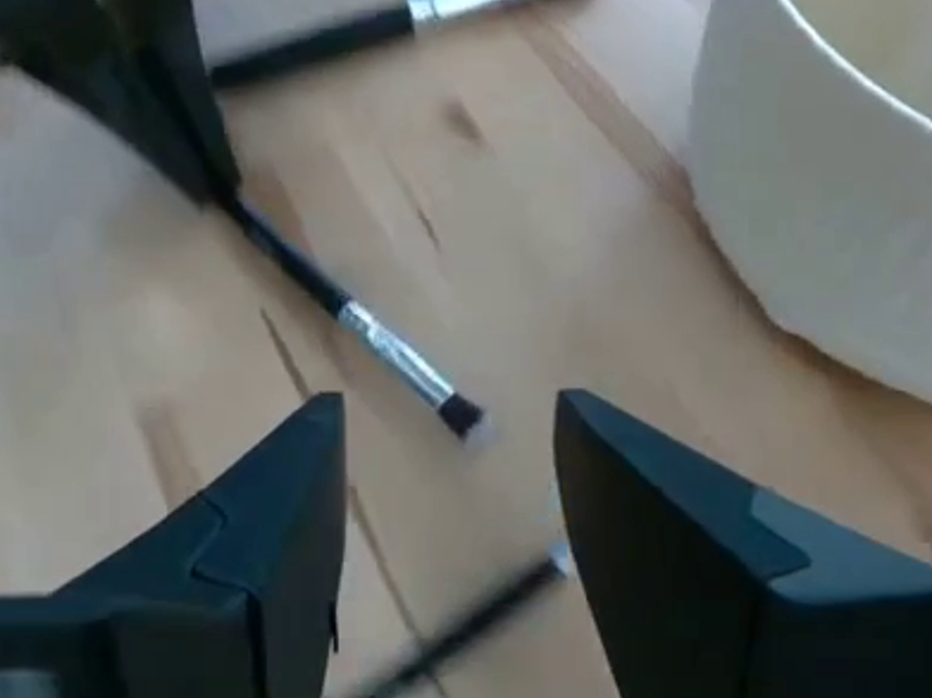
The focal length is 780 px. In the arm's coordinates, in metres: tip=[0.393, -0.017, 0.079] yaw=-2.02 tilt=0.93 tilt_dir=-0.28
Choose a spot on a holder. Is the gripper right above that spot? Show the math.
Holder: pixel (923, 187)
Where the gripper would land: (516, 572)
Offset right in the picture: about 0.077 m
Offset up in the picture: about 0.043 m
Picture right, in the arm's axes = (cos(yaw), sin(yaw)) = (cos(-2.02), sin(-2.02)) = (-0.434, -0.901)
Picture up, in the arm's axes = (-sin(yaw), cos(yaw)) = (0.901, -0.434)
Move = offset right * picture right + offset up * picture up = 0.077 * (-0.434, -0.901) + 0.043 * (0.901, -0.434) = (0.005, -0.088) m
Goal = tip + move = (0.393, -0.017) + (0.005, -0.088) = (0.398, -0.105) m
Distance to move = sqrt(0.005^2 + (-0.088)^2) = 0.088 m
Lined up (within 0.02 m)? 0.088 >= 0.02, so no
